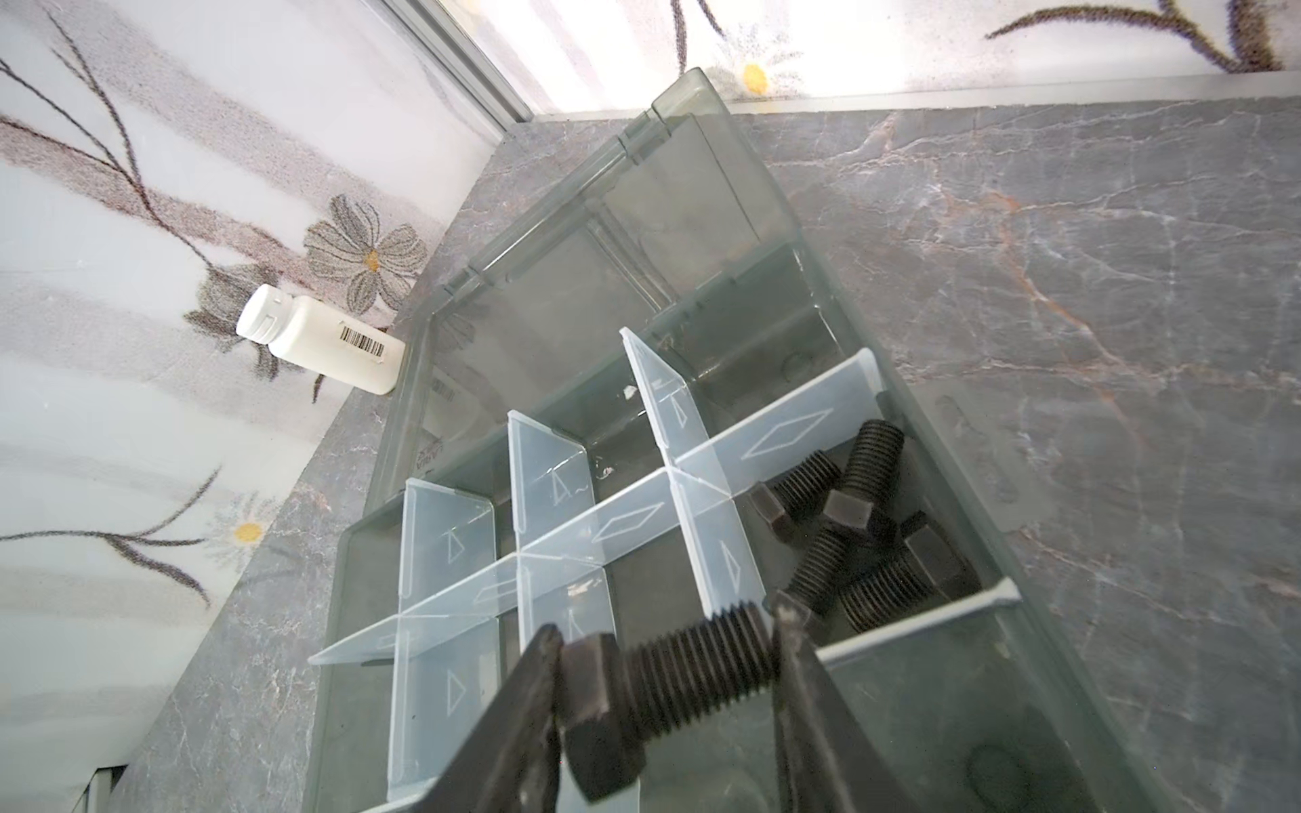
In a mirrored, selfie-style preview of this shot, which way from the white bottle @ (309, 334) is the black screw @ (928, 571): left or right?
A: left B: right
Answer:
A: left
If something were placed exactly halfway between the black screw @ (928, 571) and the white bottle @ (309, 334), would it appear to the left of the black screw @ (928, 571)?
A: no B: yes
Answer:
B: yes
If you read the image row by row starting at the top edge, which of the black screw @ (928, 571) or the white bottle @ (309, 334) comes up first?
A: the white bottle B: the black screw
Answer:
A: the white bottle
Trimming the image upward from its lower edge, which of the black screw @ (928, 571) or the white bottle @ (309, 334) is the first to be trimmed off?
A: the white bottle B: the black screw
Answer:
B: the black screw
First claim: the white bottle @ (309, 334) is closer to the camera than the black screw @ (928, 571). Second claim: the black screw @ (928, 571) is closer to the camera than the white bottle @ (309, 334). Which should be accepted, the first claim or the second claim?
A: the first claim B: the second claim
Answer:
B: the second claim
